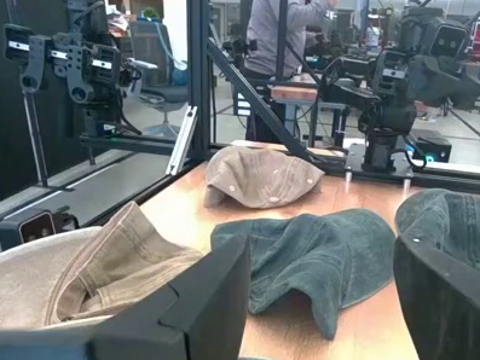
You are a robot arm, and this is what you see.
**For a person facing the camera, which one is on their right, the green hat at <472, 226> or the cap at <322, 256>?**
The cap.

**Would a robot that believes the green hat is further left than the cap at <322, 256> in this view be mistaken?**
Yes.

